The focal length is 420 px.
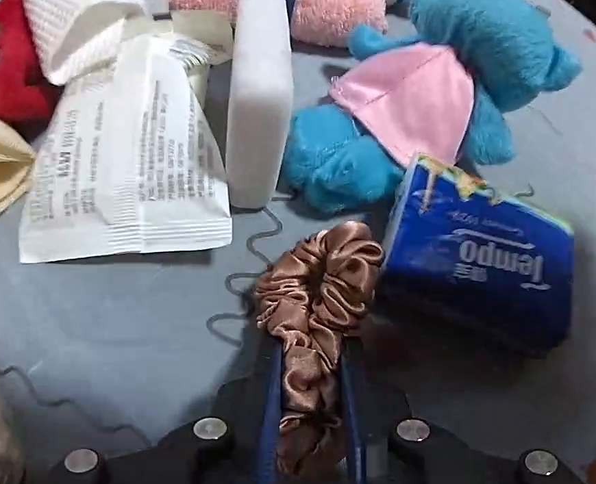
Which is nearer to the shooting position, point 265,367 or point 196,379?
point 265,367

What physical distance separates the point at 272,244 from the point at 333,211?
1.12 inches

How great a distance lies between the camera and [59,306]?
13.1 cm

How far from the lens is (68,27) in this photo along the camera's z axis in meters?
0.145

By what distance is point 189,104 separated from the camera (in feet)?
0.497

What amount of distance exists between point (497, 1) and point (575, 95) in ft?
0.481

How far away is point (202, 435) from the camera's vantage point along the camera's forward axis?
0.075 metres

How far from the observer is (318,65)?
21.4 cm

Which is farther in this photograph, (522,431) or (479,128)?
(479,128)

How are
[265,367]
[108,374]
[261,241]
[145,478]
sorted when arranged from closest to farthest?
[145,478] → [265,367] → [108,374] → [261,241]

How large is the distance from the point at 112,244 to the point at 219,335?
4.9 cm

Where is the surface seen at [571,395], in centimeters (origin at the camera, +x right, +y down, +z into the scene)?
(11.5, 6.5, 14.1)

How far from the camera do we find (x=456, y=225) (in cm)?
13.7

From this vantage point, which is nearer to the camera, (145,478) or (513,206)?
(145,478)

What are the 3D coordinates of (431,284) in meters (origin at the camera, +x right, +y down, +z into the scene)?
(0.044, 0.014, 0.132)

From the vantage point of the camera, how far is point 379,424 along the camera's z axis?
0.081 m

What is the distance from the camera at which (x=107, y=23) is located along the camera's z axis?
15.8 centimetres

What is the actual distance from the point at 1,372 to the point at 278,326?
10.0 cm

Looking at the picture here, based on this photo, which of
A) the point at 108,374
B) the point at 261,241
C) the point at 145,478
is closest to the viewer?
the point at 145,478

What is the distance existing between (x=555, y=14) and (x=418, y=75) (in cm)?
32.7

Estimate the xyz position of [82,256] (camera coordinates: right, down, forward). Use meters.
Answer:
(-0.077, 0.005, 0.137)

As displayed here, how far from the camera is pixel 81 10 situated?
0.478 feet

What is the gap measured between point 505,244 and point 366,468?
9.9 centimetres
